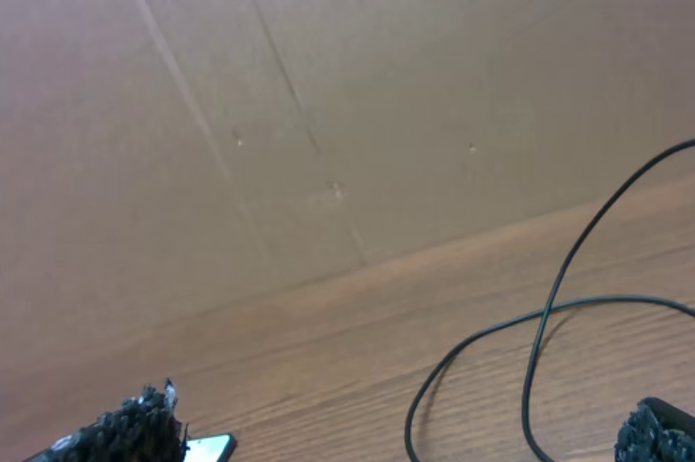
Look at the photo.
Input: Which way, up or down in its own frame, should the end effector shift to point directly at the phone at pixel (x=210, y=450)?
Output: down
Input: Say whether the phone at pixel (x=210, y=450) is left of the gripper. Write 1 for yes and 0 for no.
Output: 1
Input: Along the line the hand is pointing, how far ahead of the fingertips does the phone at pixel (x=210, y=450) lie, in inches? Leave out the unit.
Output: 8.7
